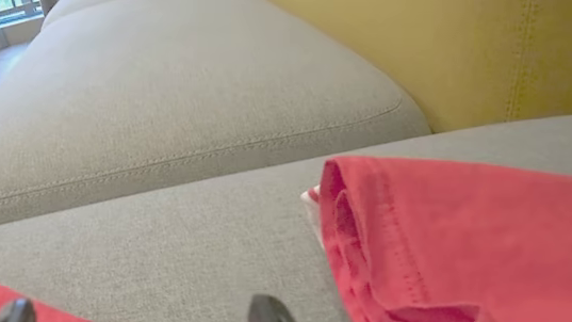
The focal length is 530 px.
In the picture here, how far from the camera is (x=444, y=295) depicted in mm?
186

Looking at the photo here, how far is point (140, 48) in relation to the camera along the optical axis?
2.610ft

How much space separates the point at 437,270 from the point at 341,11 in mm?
706

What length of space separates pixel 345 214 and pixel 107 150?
35.0 cm

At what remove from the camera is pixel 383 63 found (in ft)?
2.35

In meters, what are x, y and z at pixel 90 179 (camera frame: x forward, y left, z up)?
(0.492, 0.186, -0.013)

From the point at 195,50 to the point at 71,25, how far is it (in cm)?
59.5

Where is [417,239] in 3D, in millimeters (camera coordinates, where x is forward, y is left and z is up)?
(201, -45, -28)

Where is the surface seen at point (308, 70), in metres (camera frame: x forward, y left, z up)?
(0.628, -0.020, 0.095)

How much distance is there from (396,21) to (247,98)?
0.694 ft

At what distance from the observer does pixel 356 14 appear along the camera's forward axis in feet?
2.61

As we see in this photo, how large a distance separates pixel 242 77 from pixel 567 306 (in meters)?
0.47

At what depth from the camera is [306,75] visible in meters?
0.61

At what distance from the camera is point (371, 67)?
2.129ft

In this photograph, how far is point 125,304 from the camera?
225mm

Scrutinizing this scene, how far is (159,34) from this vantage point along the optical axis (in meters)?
0.86

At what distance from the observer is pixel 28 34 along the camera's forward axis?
3.35 meters
